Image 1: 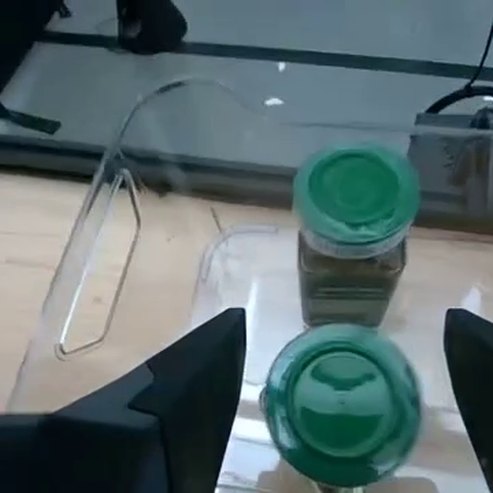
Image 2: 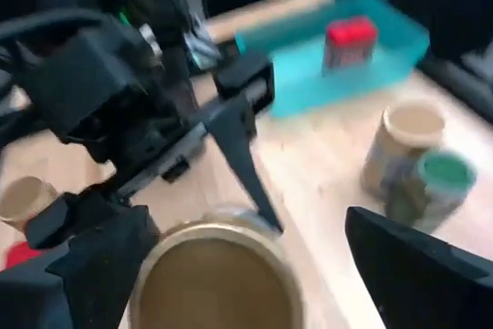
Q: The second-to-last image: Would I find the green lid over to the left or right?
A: right
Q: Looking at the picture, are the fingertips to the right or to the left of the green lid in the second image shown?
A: left
